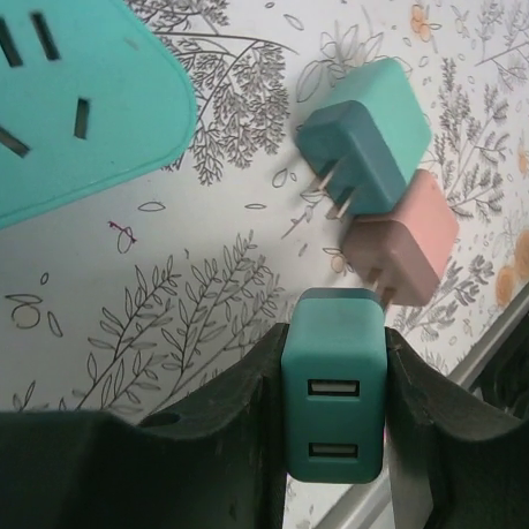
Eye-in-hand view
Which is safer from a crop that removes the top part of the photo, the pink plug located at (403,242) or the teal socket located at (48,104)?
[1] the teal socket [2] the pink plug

[2] the pink plug

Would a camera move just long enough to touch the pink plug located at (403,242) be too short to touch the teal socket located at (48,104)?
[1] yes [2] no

[2] no

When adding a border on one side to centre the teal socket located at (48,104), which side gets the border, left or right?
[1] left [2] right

[1] left

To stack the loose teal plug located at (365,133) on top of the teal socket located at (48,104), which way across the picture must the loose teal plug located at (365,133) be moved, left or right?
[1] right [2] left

[2] left

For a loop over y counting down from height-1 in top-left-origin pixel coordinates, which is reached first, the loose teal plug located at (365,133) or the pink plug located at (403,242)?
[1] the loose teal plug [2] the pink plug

[2] the pink plug

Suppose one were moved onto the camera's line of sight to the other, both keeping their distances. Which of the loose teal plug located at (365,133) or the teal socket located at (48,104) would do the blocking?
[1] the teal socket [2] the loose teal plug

[1] the teal socket

